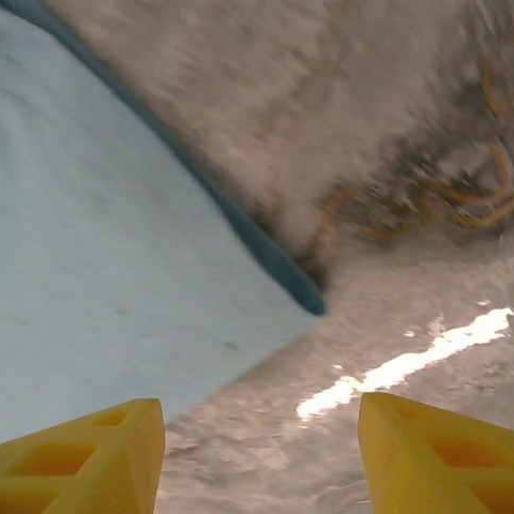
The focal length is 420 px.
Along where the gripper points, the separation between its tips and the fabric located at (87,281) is 2.7 in.
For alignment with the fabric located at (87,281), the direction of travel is left.
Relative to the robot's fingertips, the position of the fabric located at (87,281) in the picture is higher.
